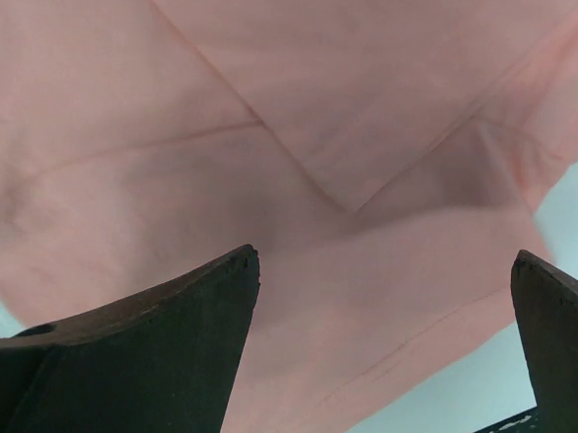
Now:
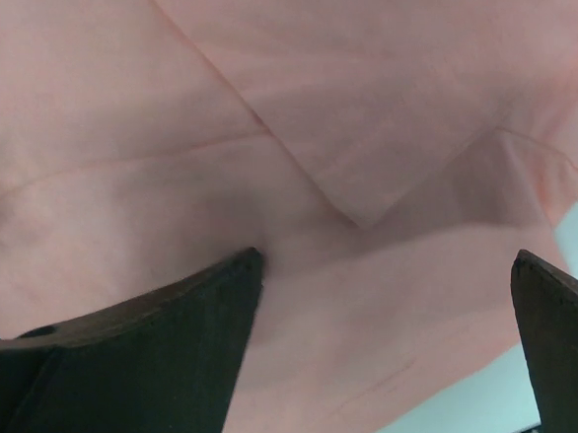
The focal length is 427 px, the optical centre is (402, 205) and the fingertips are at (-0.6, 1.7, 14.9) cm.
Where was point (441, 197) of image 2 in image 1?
[422, 181]
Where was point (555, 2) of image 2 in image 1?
out of view
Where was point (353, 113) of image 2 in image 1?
[338, 105]
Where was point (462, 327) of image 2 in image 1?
[452, 309]
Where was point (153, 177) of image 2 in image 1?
[156, 165]
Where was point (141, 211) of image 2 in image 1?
[145, 197]
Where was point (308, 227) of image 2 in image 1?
[299, 210]
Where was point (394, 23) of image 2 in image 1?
[372, 21]
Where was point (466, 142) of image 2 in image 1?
[445, 131]
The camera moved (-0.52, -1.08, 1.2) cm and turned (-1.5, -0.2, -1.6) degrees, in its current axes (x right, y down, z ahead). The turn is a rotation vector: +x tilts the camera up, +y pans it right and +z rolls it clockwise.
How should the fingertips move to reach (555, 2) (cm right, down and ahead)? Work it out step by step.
In image 1: out of view, so can't triangulate
Depth: about 14.8 cm
Right of the camera = (x - centre x) * depth / focal length = (555 - 402) * 14.8 / 427 = 5.3 cm
Down from the camera = (y - centre y) * depth / focal length = (2 - 205) * 14.8 / 427 = -7.0 cm
From the fingertips = (right, down, depth) - fingertips = (5.3, -7.0, 14.8) - (-0.6, 1.7, 14.9) = (5.9, -8.7, -0.1) cm
Between the fingers? no
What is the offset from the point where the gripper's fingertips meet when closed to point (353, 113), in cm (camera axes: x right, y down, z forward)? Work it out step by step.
In image 1: (338, 105)
Lens distortion: small
With the camera's turn undone = (338, 105) rotated by (1.5, 0.2, 1.6) degrees = (342, 91)
Disparity in y = 91 - 113 = -22 px
Pixels from centre = 91 - 205 = -114 px
Depth = (focal length * move down - pixels from centre * move ahead) / disparity = (427 * (-1.08) - (-114) * 1.2) / (-22) = (-461.16 - (-136.8)) / (-22) = -324.36 / (-22) = 14.7 cm
Right of the camera = (x - centre x) * depth / focal length = (353 - 402) * 14.7 / 427 = -1.7 cm
Down from the camera = (y - centre y) * depth / focal length = (113 - 205) * 14.7 / 427 = -3.2 cm
From the fingertips = (right, down, depth) - fingertips = (-1.7, -3.2, 14.7) - (-0.6, 1.7, 14.9) = (-1.1, -4.9, -0.2) cm
Between the fingers? no
